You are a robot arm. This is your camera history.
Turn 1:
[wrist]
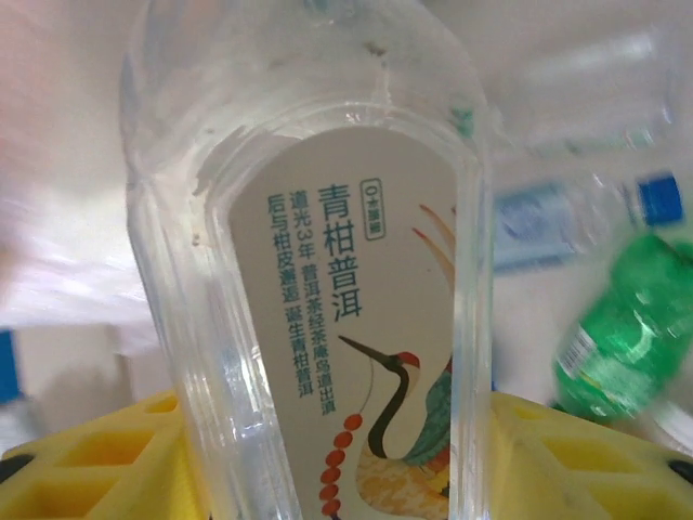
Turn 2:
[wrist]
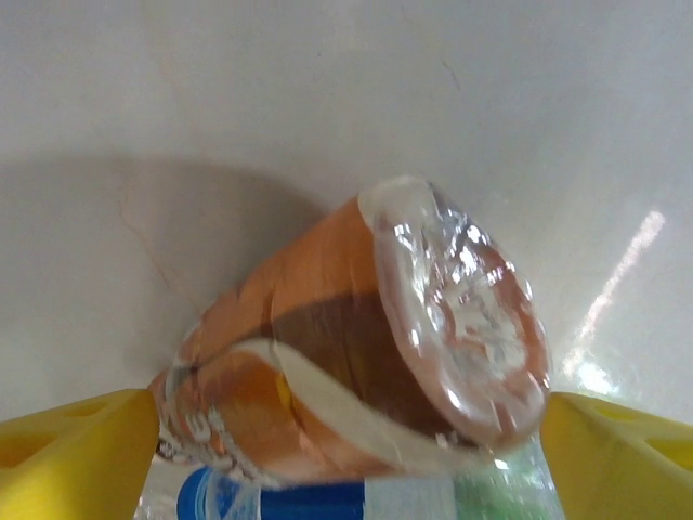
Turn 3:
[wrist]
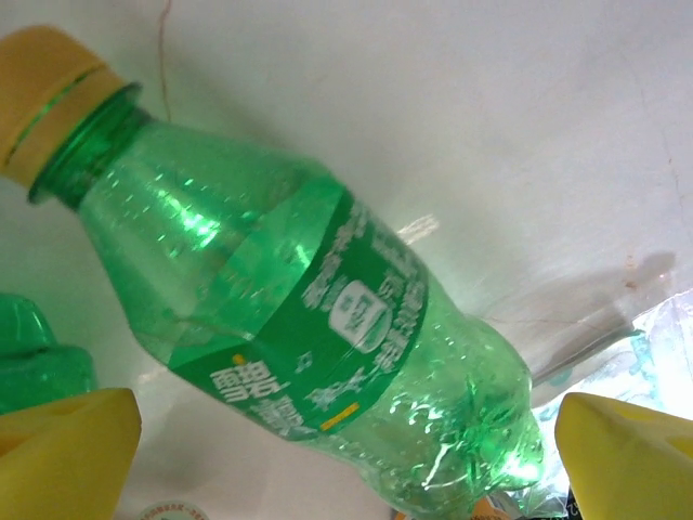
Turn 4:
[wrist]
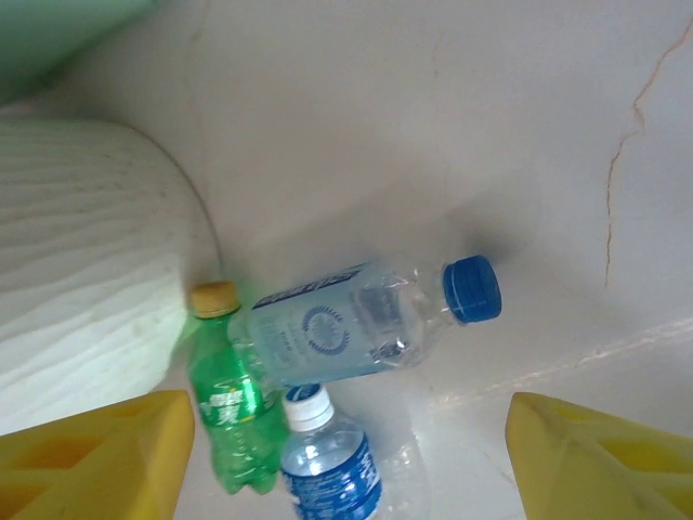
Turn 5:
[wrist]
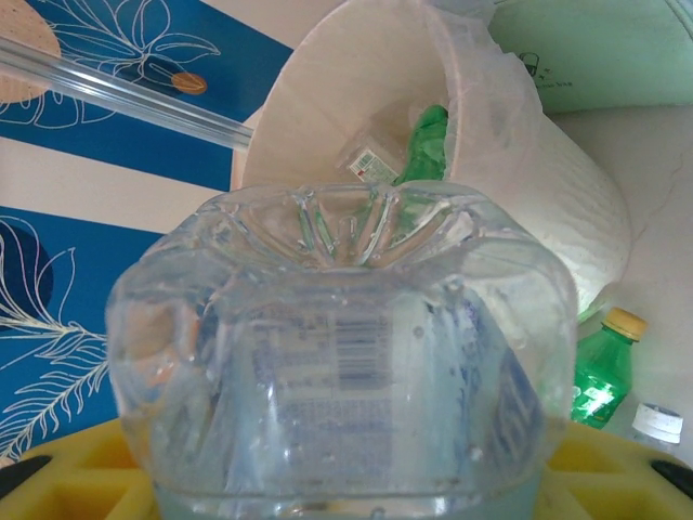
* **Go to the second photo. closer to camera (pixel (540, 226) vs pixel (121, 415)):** pixel (121, 415)
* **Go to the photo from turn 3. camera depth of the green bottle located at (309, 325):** 0.082 m
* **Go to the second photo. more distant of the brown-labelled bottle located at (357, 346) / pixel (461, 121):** pixel (461, 121)
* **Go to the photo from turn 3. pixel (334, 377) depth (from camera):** 0.086 m
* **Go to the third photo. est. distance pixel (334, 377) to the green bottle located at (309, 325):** 0.013 m
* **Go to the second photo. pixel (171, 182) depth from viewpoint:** 0.131 m
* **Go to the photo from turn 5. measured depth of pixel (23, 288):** 0.626 m
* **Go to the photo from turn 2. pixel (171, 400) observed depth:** 0.115 m
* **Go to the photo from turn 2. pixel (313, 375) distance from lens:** 0.078 m
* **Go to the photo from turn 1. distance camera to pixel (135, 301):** 0.193 m
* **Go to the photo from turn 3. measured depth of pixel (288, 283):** 0.080 m
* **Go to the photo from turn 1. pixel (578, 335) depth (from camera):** 0.273 m
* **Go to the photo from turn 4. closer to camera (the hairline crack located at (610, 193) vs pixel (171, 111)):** the hairline crack located at (610, 193)
